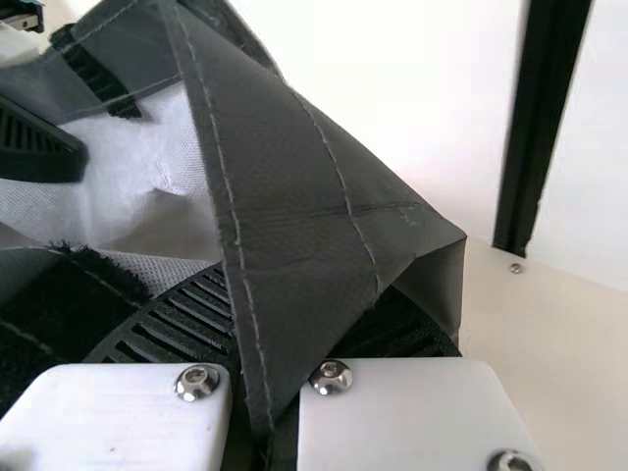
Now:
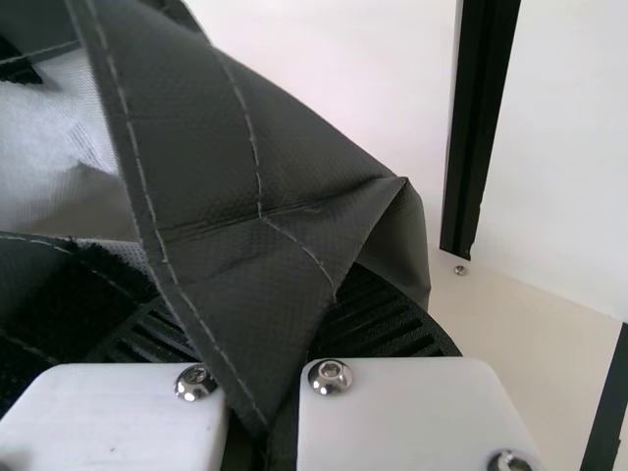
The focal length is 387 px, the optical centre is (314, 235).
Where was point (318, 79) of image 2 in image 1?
[368, 84]
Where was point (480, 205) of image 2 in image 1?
[538, 202]
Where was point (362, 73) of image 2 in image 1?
[416, 75]
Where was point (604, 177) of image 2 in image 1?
out of view
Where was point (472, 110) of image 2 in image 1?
[534, 108]
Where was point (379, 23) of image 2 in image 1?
[436, 26]
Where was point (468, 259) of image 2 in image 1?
[524, 256]
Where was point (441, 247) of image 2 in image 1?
[494, 245]
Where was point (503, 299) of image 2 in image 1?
[564, 297]
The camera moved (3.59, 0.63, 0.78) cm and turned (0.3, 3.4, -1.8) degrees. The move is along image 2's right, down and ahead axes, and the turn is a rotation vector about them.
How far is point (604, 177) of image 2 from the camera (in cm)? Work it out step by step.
In image 1: out of view, so can't triangulate
Estimated depth: about 29.9 cm
